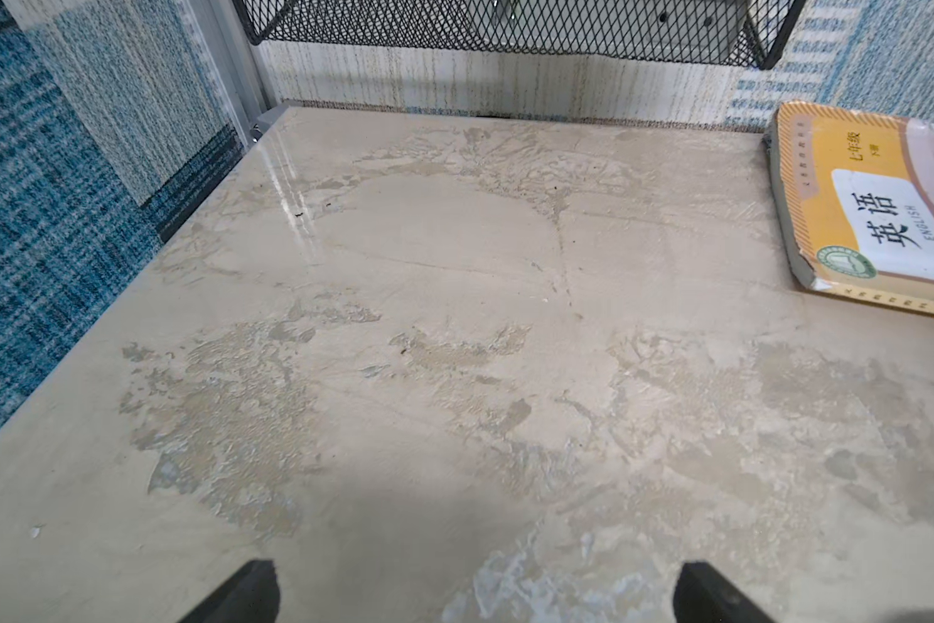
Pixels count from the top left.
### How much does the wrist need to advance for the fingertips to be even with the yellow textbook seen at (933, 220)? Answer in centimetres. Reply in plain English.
Around 19.3 centimeters forward.

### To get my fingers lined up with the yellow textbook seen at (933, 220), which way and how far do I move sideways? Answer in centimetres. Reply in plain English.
Looks like 27.2 centimeters right.

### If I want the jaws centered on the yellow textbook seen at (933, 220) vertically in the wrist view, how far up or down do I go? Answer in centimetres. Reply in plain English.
3.5 centimeters up relative to the gripper axis.

